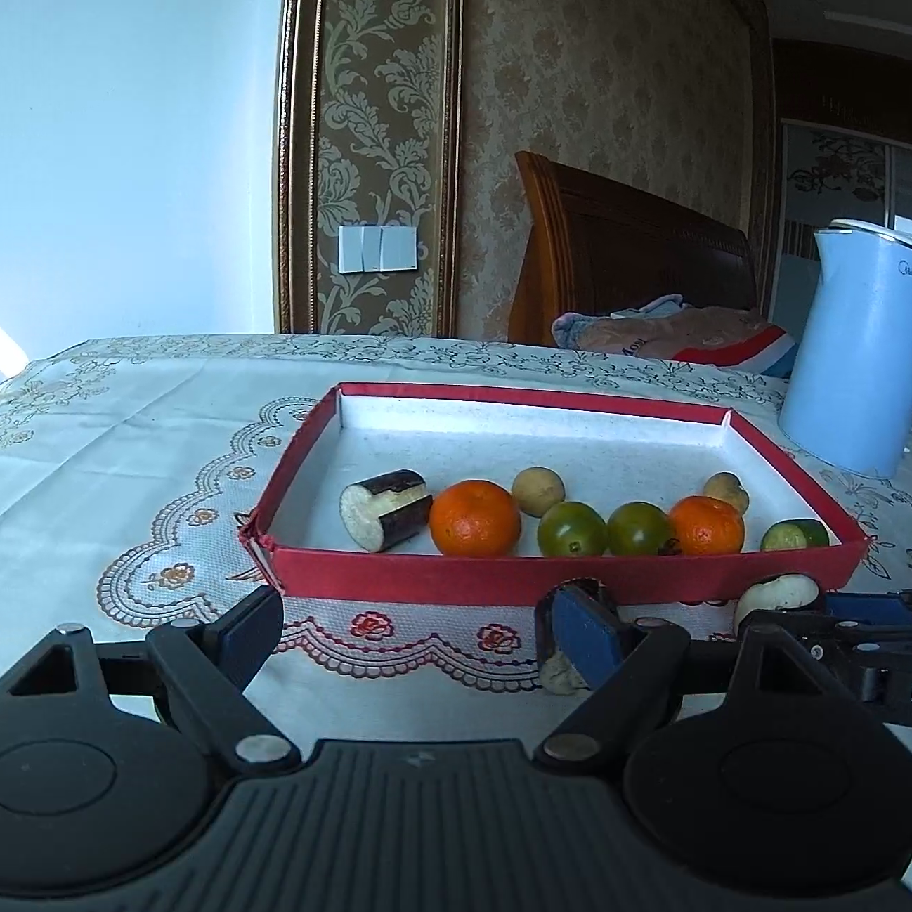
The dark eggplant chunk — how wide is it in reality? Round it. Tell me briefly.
I'd put it at 2 inches.
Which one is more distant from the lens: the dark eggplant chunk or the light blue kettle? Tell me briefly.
I'd go with the light blue kettle.
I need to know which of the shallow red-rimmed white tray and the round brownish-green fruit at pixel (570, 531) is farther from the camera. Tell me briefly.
The shallow red-rimmed white tray is the more distant one.
